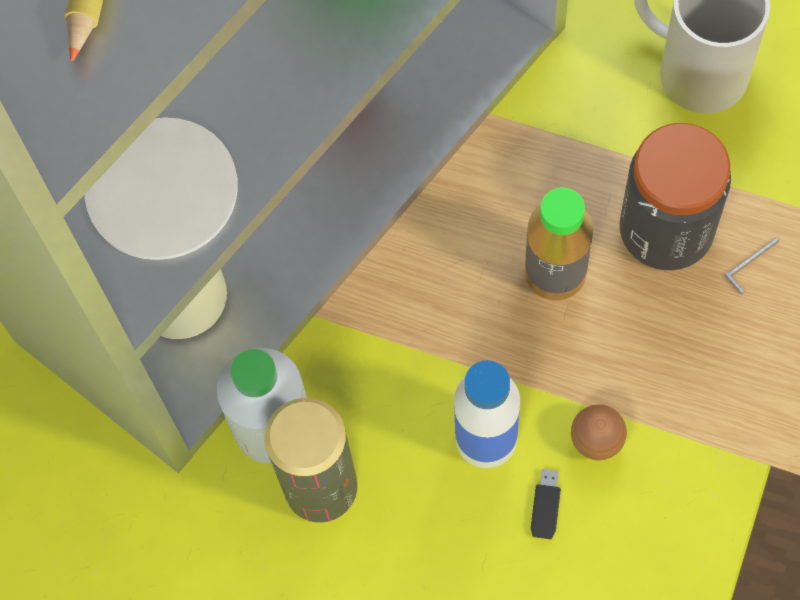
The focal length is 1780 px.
The distance between the lens and the USB stick @ column 546, row 505 is 1.26 metres.
Depth-wise, of point column 49, row 19 and the can @ column 312, row 459, the nearer is point column 49, row 19.
The estimated distance from the bottle @ column 558, row 245 to point column 151, row 470 is 0.34 metres.
Seen from the camera, point column 24, row 74 lies at a depth of 0.90 metres.
The 3D distance between the can @ column 312, row 459 and the USB stick @ column 546, row 505 comes to 0.20 metres.
Looking through the camera, point column 289, row 470 is about 1.15 metres away.
